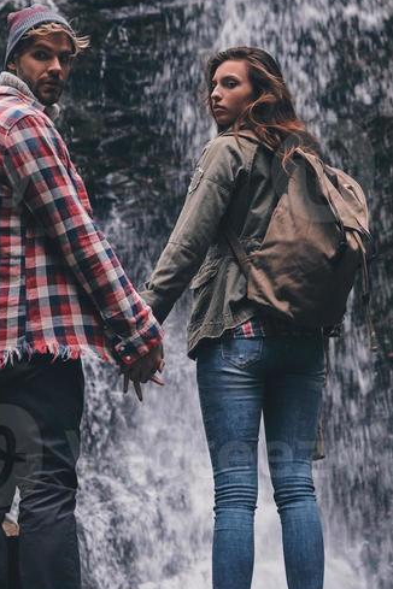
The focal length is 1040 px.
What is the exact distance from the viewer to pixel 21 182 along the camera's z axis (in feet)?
9.90

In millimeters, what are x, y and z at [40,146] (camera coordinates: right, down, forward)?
(-459, -435, 3022)

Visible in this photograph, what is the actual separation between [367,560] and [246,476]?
4.98 metres

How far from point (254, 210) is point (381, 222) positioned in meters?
5.52

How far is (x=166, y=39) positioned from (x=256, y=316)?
260 inches

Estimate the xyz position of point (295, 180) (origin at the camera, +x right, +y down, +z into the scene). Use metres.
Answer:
(0.33, -0.38, 3.38)

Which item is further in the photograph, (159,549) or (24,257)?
(159,549)

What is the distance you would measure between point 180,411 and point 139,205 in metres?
1.87

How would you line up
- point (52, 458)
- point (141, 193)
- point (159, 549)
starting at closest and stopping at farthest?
1. point (52, 458)
2. point (159, 549)
3. point (141, 193)

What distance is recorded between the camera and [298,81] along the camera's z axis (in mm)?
8956

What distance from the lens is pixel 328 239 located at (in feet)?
10.8

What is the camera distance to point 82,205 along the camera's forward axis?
10.2 ft

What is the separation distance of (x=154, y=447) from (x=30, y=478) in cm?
535

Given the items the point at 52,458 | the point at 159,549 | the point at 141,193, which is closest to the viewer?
the point at 52,458

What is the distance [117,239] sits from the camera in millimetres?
9045

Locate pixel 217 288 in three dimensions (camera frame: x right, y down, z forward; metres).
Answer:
(0.07, -0.02, 3.35)

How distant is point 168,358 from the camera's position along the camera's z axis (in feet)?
28.8

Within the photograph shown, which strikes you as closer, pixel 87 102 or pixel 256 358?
pixel 256 358

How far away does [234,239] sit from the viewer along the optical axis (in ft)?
11.1

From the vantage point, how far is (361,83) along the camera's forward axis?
895 centimetres

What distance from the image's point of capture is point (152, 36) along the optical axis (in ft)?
31.0

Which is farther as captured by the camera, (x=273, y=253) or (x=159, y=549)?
(x=159, y=549)

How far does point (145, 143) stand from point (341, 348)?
256cm
